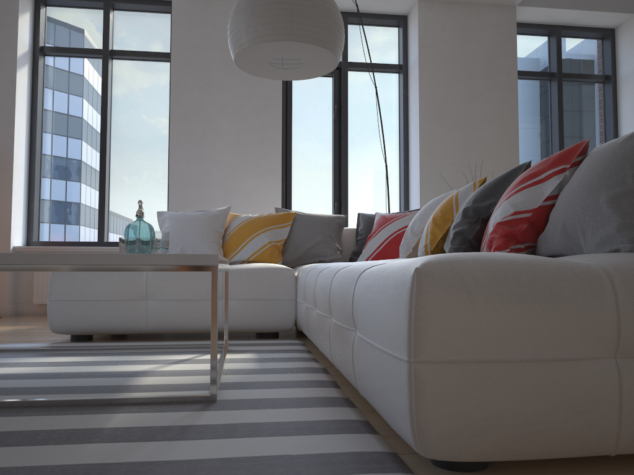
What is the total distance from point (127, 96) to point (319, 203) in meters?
2.14

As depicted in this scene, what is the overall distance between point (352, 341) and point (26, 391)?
1068mm

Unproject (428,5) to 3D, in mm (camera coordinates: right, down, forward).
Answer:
(1069, -2237, 5283)

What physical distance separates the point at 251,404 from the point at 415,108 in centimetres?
428

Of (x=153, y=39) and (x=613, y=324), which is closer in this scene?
(x=613, y=324)

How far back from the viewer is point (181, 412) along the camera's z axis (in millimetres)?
1485

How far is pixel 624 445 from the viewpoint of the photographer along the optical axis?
105cm

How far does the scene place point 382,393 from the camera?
1.16 meters

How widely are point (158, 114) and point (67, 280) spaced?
2.79 meters

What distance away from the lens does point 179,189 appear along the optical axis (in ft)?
16.0

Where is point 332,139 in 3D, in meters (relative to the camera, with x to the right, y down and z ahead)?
(0.15, -0.99, 5.56)

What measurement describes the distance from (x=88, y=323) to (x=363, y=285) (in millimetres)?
2111

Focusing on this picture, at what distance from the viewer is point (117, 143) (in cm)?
529

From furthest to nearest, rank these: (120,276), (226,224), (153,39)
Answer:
(153,39), (226,224), (120,276)

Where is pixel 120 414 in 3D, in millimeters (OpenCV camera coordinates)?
(-524, 473, 1465)

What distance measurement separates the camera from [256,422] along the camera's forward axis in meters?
1.39

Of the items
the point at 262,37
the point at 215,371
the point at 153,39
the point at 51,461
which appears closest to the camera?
the point at 51,461

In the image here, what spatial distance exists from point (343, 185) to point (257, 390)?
3.82 metres

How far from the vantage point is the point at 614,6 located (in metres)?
5.54

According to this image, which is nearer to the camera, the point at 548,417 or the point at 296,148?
the point at 548,417

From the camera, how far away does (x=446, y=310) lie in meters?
1.00

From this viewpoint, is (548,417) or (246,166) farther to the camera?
(246,166)

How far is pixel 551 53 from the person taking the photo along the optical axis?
5901 mm
